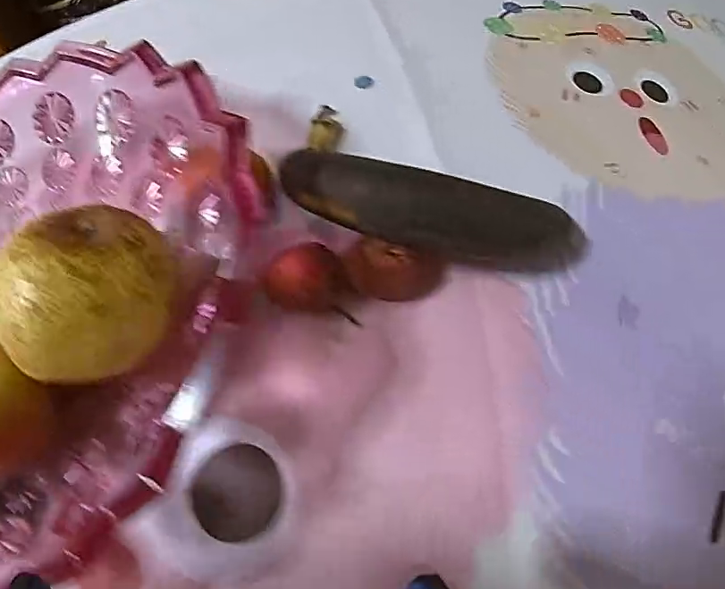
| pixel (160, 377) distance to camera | 19.1 cm |
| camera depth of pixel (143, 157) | 23.5 cm |
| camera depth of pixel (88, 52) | 22.7 cm |
